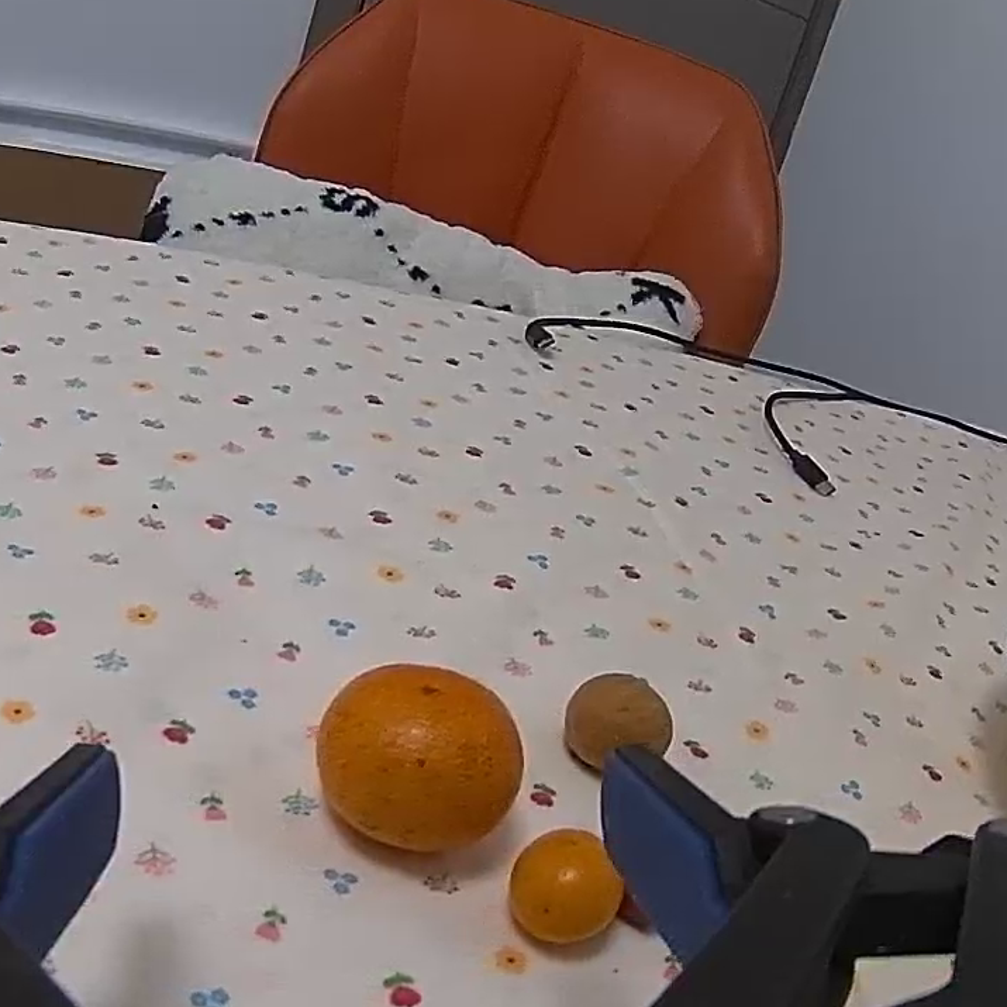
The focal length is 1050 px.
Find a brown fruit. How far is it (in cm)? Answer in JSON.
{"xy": [620, 718], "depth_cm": 25.2}
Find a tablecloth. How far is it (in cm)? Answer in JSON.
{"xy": [96, 490], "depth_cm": 30.9}
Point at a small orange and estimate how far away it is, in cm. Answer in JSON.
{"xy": [564, 885], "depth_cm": 20.2}
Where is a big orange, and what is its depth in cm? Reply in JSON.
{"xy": [420, 758], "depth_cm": 20.5}
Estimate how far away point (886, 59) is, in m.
1.472
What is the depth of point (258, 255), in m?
0.822
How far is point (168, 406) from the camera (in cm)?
36.5
